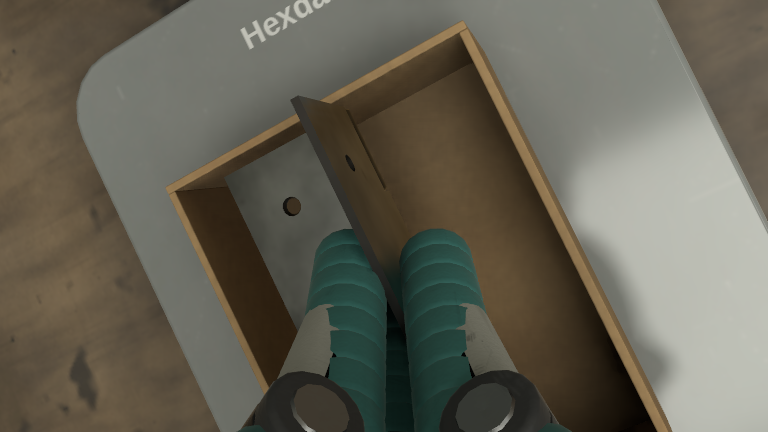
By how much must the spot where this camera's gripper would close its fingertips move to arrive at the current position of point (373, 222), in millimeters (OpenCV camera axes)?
(-4, -16, 1)

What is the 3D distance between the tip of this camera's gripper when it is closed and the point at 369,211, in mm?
19

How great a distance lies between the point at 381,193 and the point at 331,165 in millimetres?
25

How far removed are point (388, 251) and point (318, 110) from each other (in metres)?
0.03

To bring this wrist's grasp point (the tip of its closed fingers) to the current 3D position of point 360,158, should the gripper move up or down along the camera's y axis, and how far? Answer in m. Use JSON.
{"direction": "up", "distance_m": 0.029}

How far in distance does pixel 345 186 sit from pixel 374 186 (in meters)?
0.02

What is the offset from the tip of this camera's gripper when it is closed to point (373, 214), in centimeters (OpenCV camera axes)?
(-0.4, -1.7, 0.3)

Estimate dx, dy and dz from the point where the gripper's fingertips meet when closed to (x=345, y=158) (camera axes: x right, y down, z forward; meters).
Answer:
(-0.009, -0.028, 0.003)

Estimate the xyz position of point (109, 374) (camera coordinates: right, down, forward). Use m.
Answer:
(-0.098, 0.057, 0.249)

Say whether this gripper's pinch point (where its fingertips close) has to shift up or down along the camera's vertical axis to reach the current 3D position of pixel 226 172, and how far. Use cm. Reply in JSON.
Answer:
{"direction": "up", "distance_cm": 2.8}

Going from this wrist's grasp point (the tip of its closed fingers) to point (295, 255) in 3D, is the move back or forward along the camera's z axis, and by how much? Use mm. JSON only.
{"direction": "forward", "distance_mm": 31}

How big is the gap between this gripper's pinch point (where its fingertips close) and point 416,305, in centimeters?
1.5

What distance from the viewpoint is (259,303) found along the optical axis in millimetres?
180

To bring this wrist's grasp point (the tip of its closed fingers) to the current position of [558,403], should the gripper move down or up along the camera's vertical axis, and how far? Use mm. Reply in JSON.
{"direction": "down", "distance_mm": 34}

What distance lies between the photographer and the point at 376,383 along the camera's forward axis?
10.0 cm

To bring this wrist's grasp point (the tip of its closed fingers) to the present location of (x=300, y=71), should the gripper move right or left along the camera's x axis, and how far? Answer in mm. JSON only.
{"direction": "left", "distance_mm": 26}

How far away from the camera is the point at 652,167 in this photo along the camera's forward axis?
0.18 meters

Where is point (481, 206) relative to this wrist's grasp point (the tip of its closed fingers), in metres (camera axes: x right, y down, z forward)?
(0.025, -0.020, 0.062)

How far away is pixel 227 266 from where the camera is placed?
0.17 metres

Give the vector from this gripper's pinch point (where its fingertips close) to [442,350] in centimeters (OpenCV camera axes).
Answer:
(0.7, 0.3, -2.7)
